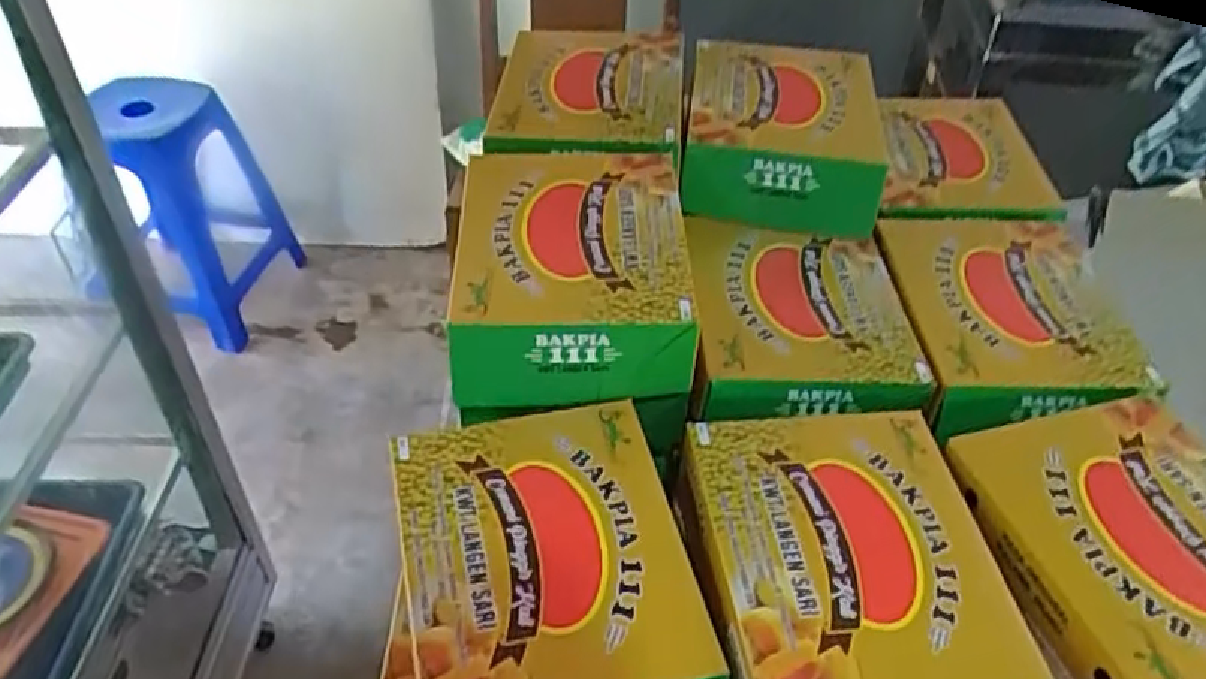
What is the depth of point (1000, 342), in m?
0.53
